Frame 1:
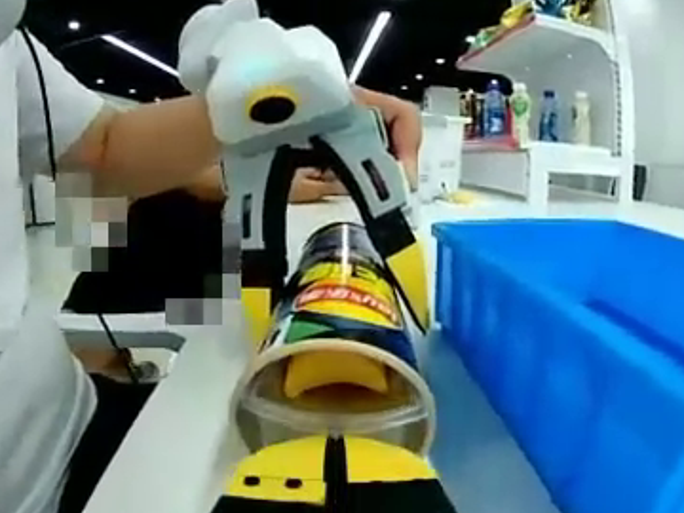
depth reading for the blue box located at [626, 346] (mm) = 85
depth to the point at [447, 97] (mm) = 5981
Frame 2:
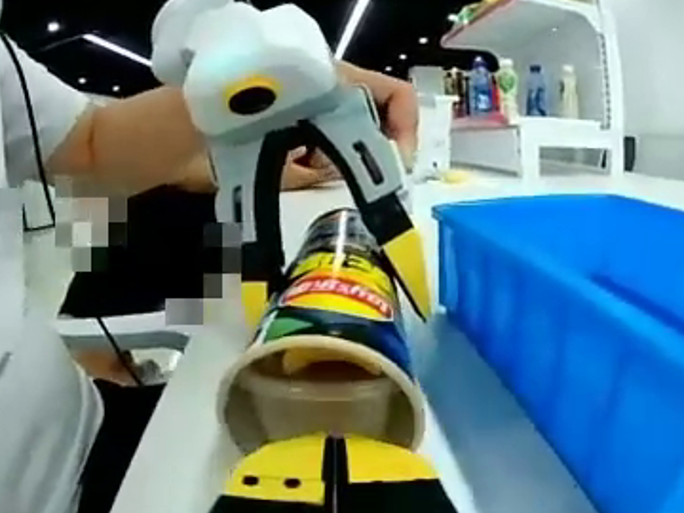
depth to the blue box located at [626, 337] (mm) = 88
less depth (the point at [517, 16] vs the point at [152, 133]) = point at [152, 133]
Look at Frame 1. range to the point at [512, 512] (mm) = 115
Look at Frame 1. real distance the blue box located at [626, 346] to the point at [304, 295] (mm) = 116
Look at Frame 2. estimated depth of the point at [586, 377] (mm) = 111
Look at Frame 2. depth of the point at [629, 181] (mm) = 862
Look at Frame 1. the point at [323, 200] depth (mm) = 1025
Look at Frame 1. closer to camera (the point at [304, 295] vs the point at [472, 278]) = point at [304, 295]
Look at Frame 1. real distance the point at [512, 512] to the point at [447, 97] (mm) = 6652
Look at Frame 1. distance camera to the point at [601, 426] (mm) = 91
